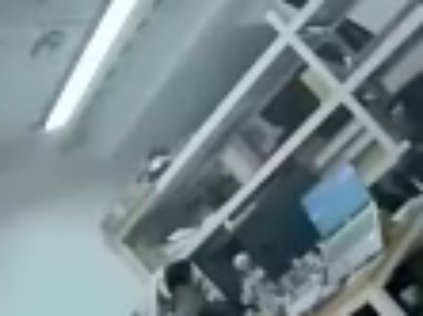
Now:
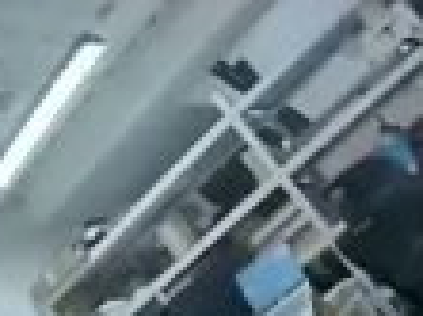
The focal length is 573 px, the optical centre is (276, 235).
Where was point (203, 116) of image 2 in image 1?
[260, 36]
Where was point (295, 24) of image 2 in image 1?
out of view
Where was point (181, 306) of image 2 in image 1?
[248, 232]
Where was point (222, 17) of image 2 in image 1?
out of view
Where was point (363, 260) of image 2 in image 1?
out of view
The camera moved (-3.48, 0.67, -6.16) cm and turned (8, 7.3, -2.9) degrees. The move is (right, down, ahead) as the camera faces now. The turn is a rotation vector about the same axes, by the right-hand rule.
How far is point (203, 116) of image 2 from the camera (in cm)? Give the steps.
In image 1: (260, 36)
Lens distortion: too large to triangulate
Estimated depth ~ 453.4 cm
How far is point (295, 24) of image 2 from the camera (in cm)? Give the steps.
In image 1: out of view, so can't triangulate
Estimated depth ~ 531.9 cm
